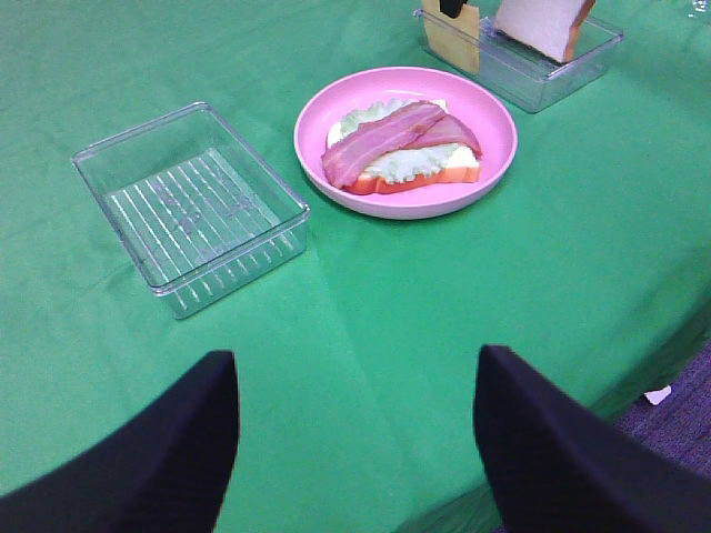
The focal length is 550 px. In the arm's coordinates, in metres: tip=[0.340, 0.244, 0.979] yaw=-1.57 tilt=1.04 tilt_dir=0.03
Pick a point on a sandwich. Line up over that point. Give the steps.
Sandwich: pixel (391, 147)
Where the gripper would land: below the image
Gap right in the image ≈ 0.030 m
Gap up in the image ≈ 0.337 m
Image right, in the arm's axes = (cos(yaw), sin(yaw)) = (cos(-1.57), sin(-1.57)) = (0.001, -1.000)
Image up, in the arm's axes = (-sin(yaw), cos(yaw)) = (1.000, 0.001)
Move = gap right × image right + gap up × image up = 0.030 × (0.001, -1.000) + 0.337 × (1.000, 0.001) = (0.337, -0.030) m
Goal = tip + move = (0.340, 0.244) + (0.337, -0.030) = (0.677, 0.214) m
Length of the move = √(0.337² + (-0.030)²) = 0.338 m
Already lined up (within 0.02 m)? 0.338 ≥ 0.02, so no
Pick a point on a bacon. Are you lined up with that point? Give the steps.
Bacon: pixel (420, 124)
Where the gripper would land: below the image
Gap right in the image ≈ 0.058 m
Gap up in the image ≈ 0.361 m
Image right, in the arm's axes = (cos(yaw), sin(yaw)) = (cos(-1.57), sin(-1.57)) = (0.001, -1.000)
Image up, in the arm's axes = (-sin(yaw), cos(yaw)) = (1.000, 0.001)
Move = gap right × image right + gap up × image up = 0.058 × (0.001, -1.000) + 0.361 × (1.000, 0.001) = (0.361, -0.058) m
Goal = tip + move = (0.340, 0.244) + (0.361, -0.058) = (0.701, 0.186) m
Length of the move = √(0.361² + (-0.058)²) = 0.366 m
Lined up (within 0.02 m)? 0.366 ≥ 0.02, so no
